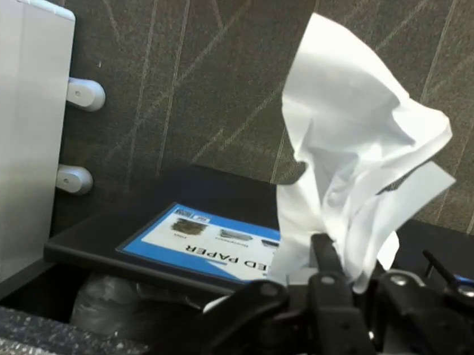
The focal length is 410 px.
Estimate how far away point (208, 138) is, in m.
1.080
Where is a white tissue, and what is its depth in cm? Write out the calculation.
Position in the image: (366, 134)
Endpoints: (356, 290), (374, 53)
Apparent size = √((374 − 356)² + (290 − 53)²) = 238 px
Real size ≈ 8.4 cm
Depth = focal length × real size ÷ apparent size = 410 × 8.4 ÷ 238 = 14.5 cm
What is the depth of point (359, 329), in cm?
9.6
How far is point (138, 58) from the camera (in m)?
1.043
